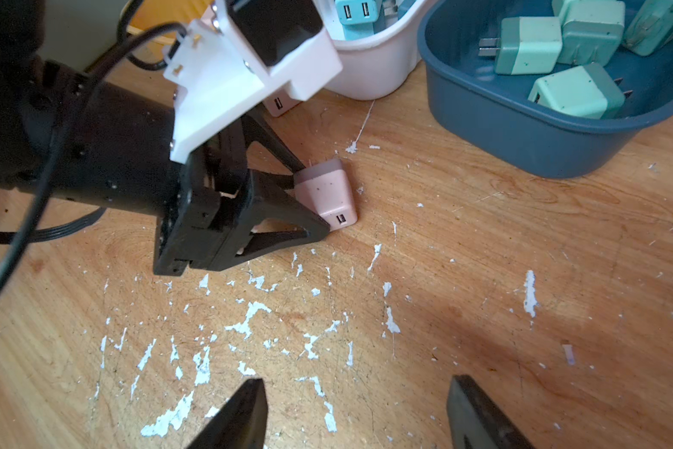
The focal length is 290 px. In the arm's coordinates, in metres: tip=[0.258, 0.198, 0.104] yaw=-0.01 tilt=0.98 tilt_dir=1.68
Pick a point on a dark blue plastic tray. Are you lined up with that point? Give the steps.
Dark blue plastic tray: at (547, 142)
Spot straight below the gripper: (384, 395)
Error right in the image: about 0.109 m
Error up in the image: about 0.128 m
Image right, in the arm's axes = (cos(yaw), sin(yaw)) = (cos(-0.01), sin(-0.01)) = (1.000, -0.010)
Image up, in the arm's axes = (-sin(yaw), cos(yaw)) = (0.010, 1.000)
Move = error right * image right + error up * image up = 0.109 * (1.000, -0.010) + 0.128 * (0.010, 1.000) = (0.110, 0.127) m
Target = tip + move = (0.258, 0.198) + (0.110, 0.127) = (0.368, 0.325) m
Length of the move = sqrt(0.110^2 + 0.127^2) = 0.168 m
Lined up (within 0.02 m)? 0.168 >= 0.02, so no
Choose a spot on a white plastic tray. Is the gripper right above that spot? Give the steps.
White plastic tray: at (381, 58)
Spot straight below the gripper: (384, 395)
Error right in the image: about 0.011 m
Error up in the image: about 0.223 m
Image right, in the arm's axes = (cos(yaw), sin(yaw)) = (cos(-0.01), sin(-0.01)) = (1.000, -0.010)
Image up, in the arm's axes = (-sin(yaw), cos(yaw)) = (0.010, 1.000)
Move = error right * image right + error up * image up = 0.011 * (1.000, -0.010) + 0.223 * (0.010, 1.000) = (0.013, 0.223) m
Target = tip + move = (0.258, 0.198) + (0.013, 0.223) = (0.271, 0.421) m
Length of the move = sqrt(0.013^2 + 0.223^2) = 0.223 m
Lined up (within 0.02 m)? 0.223 >= 0.02, so no
